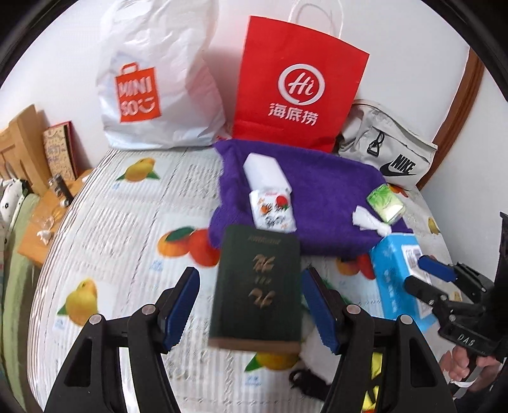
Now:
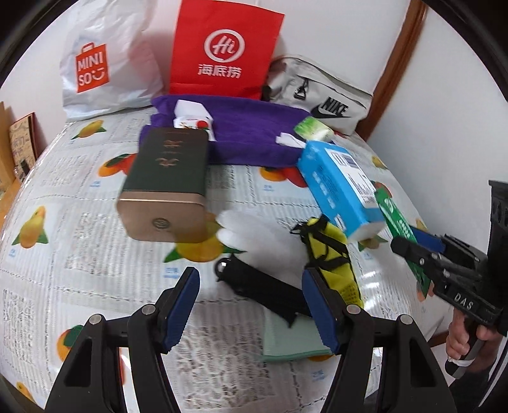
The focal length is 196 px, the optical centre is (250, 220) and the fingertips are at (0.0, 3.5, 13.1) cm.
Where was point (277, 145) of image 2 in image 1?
[355, 229]
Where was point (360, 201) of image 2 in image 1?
[420, 310]
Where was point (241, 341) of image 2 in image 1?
out of view
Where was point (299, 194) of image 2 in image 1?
[367, 289]
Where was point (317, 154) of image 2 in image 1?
[394, 255]
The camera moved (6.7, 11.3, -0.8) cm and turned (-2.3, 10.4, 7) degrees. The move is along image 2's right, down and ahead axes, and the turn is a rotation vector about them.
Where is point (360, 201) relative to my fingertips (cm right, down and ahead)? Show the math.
Same point in image 1: (420, 310)
Lens distortion: too large to triangulate
Depth ≈ 21.6 cm
Right of the camera ≈ 13.8 cm
Down from the camera ≈ -2.4 cm
From the fingertips = (right, down, depth) − fingertips = (13.8, -2.4, 21.6) − (0.0, 3.5, 13.1) = (13.8, -5.9, 8.5) cm
Is that point where the fingertips would close? no
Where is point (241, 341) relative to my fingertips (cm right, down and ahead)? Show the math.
Same point in image 1: out of view, so can't triangulate
Depth ≈ 14.6 cm
Right of the camera ≈ -0.8 cm
Down from the camera ≈ 10.4 cm
From the fingertips = (right, down, depth) − fingertips = (-0.8, 10.4, 14.6) − (0.0, 3.5, 13.1) = (-0.8, 6.9, 1.5) cm
Is that point where the fingertips would close? no
